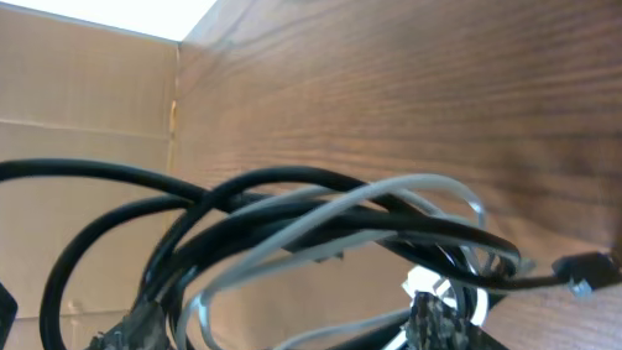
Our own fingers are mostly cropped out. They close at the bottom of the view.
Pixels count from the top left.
The fingertips would draw even with the black plug located at <590, 271> after a forward move of 67 millimeters.
Lining my fingers up with the black plug located at <590, 271> takes a sideways move of 132 millimeters right.
